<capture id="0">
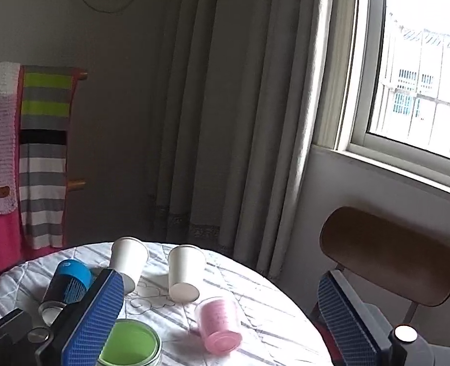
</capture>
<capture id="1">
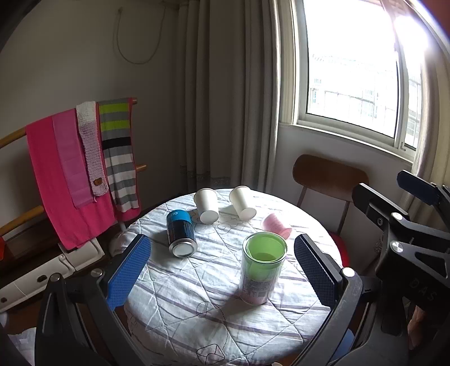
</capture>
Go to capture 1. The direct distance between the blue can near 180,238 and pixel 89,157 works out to 81.7 cm.
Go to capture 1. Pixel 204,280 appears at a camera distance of 30.5 cm.
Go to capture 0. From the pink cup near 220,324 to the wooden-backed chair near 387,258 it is 57.2 cm.
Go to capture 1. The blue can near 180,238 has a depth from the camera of 33.7 cm.
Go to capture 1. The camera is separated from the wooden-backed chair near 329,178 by 75.8 cm.
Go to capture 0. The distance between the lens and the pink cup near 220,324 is 36.8 cm.
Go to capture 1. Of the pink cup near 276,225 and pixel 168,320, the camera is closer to pixel 168,320.
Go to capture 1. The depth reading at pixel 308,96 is 88.3 cm.
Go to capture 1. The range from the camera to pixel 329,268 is 6.6 cm.
